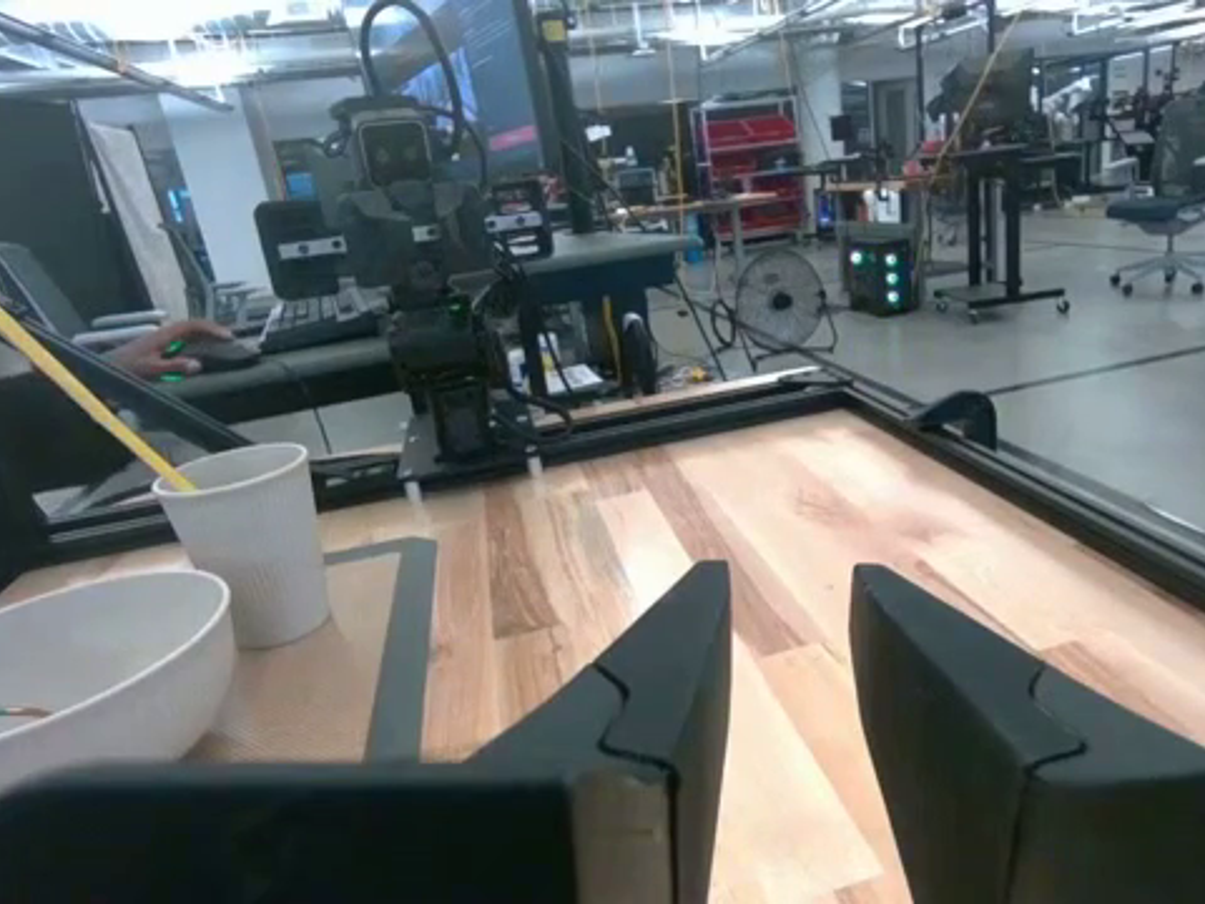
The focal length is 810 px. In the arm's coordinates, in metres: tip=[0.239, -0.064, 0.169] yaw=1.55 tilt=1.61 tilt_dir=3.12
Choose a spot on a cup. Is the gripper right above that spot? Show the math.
Cup: pixel (247, 511)
Spot straight below the gripper: below the picture
Error right in the picture: about -0.290 m
Error up in the picture: about 0.328 m
Picture right, in the arm's axes = (cos(yaw), sin(yaw)) = (cos(1.55), sin(1.55)) = (0.021, 1.000)
Picture up, in the arm's axes = (-sin(yaw), cos(yaw)) = (-1.000, 0.021)
Move = error right * picture right + error up * picture up = -0.290 * (0.021, 1.000) + 0.328 * (-1.000, 0.021) = (-0.334, -0.283) m
New position = tip + move = (0.239, -0.064) + (-0.334, -0.283) = (-0.095, -0.347) m
Distance to move = sqrt((-0.334)^2 + (-0.283)^2) = 0.438 m
Lined up (within 0.02 m)? 0.438 >= 0.02, so no
